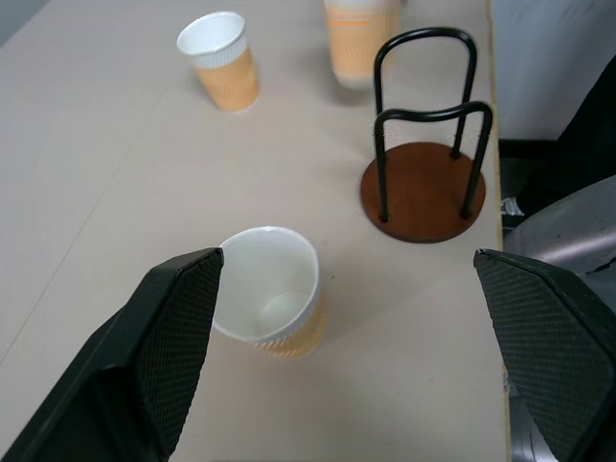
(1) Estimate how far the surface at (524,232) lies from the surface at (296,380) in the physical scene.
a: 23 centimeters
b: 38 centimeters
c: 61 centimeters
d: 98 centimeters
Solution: b
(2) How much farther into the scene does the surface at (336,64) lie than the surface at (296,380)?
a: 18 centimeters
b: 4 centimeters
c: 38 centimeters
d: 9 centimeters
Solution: d
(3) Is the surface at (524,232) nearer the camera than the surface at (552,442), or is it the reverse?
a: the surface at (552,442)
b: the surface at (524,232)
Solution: a
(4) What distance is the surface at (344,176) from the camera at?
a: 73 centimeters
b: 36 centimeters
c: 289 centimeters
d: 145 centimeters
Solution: b
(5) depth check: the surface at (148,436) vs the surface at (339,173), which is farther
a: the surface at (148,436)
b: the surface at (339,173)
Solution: b
